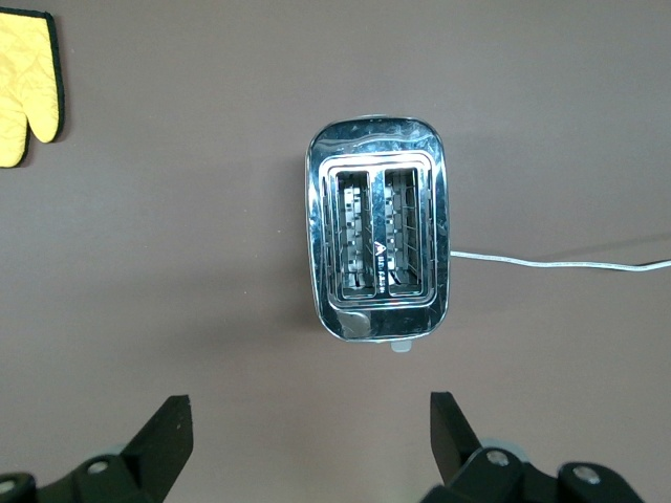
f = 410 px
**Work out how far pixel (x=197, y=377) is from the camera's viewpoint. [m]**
Looks like 0.659 m.

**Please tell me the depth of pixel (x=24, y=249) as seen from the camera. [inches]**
About 25.0 in from the camera.

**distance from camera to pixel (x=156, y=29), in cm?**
About 59.3 cm.

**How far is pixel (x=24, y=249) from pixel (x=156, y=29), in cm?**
39.8 cm or so.

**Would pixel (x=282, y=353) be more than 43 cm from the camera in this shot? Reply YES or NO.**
YES.

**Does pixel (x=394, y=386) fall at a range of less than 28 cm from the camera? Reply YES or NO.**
NO.

